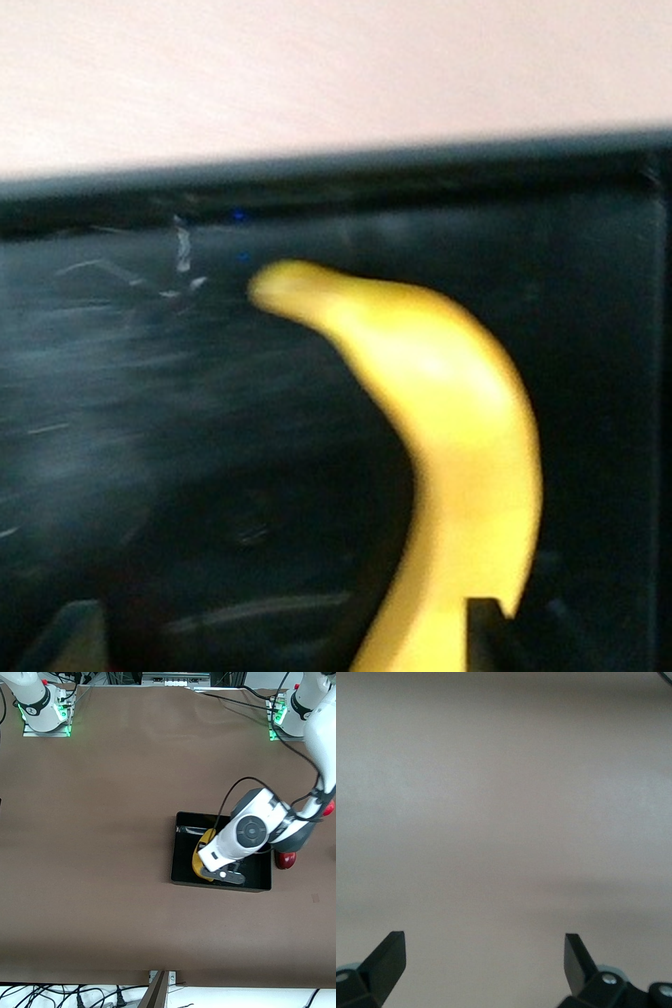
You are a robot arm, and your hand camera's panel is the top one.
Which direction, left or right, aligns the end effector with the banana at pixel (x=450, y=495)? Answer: right
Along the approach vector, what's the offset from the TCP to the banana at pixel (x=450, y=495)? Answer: 0.059 meters
